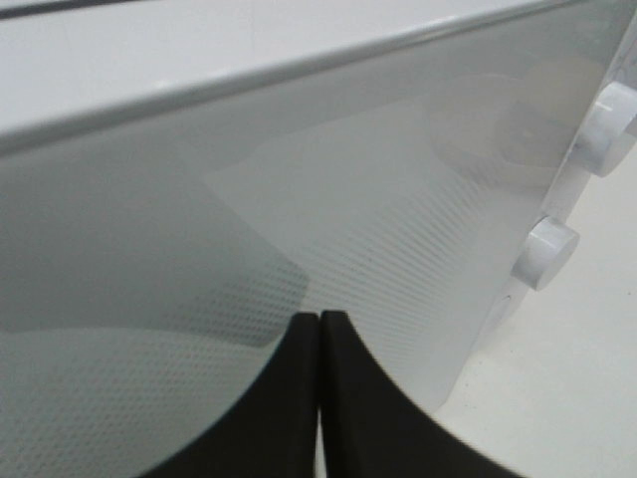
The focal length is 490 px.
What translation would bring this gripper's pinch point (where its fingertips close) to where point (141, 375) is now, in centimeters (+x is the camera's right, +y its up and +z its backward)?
(-3.7, -0.2, 1.6)

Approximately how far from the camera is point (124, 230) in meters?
0.08

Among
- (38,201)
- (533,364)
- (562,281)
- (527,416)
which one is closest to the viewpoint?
(38,201)

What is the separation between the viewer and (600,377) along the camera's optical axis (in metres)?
0.35

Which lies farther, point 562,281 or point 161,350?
point 562,281

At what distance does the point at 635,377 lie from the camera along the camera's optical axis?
0.35 meters

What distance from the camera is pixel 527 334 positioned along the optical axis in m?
0.38

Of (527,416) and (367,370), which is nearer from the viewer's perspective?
(367,370)

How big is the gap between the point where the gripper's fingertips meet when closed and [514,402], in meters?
0.27

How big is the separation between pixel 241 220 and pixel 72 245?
31 mm

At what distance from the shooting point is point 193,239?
93mm

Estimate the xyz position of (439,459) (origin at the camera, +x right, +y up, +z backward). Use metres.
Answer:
(0.015, -0.030, -0.062)

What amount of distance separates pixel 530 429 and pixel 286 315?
10.59 inches

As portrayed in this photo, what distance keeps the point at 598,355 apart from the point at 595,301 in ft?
0.17

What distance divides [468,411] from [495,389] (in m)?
0.03

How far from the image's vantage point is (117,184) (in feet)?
0.26

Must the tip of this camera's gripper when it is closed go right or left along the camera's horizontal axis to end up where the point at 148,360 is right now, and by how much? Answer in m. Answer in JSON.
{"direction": "left", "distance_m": 0.035}

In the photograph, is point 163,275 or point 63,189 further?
point 163,275

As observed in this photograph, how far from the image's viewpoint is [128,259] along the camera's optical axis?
0.09m

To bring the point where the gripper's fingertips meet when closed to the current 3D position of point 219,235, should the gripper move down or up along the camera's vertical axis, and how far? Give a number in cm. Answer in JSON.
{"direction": "up", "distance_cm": 2.8}

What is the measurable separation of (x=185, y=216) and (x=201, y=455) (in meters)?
0.04

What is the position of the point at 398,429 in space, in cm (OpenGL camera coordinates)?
(1.2, -3.0, -7.0)

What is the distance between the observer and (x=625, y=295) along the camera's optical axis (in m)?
0.41

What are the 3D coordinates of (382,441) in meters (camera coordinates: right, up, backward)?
(0.009, -0.030, -0.067)

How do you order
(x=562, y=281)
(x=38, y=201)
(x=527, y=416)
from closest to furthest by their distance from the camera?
(x=38, y=201) → (x=527, y=416) → (x=562, y=281)

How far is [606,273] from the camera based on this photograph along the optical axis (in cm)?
42.6

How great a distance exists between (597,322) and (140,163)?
0.41 m
